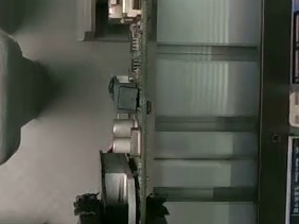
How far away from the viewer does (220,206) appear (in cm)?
24.4

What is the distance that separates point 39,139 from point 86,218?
100mm

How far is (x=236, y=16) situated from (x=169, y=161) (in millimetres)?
89

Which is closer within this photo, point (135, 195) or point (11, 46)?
point (11, 46)

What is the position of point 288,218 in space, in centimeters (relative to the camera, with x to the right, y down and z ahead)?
(7.2, 5.5, 23.2)

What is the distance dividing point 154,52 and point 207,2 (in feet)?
0.13

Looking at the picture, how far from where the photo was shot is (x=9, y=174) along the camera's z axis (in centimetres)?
22.1

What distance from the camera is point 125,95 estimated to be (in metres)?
0.15

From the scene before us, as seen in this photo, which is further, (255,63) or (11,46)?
(255,63)

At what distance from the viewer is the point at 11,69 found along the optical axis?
0.09m

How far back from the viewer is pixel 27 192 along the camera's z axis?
0.22 metres

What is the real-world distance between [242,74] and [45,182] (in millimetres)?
124

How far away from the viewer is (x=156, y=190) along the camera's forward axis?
0.783 ft

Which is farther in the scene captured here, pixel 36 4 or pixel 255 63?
pixel 255 63

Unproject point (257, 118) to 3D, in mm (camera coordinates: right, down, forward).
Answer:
(59, 3, 241)

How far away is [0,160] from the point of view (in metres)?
0.09

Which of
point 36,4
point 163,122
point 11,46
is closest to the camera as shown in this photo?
point 11,46

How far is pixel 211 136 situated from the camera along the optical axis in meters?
0.24

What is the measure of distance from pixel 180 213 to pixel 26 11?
141 millimetres

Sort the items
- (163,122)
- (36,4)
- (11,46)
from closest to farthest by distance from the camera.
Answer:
(11,46), (36,4), (163,122)

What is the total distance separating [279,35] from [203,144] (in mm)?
70

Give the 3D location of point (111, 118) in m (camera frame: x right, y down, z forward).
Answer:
(-0.021, 0.003, 0.227)

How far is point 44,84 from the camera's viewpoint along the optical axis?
22.0 cm
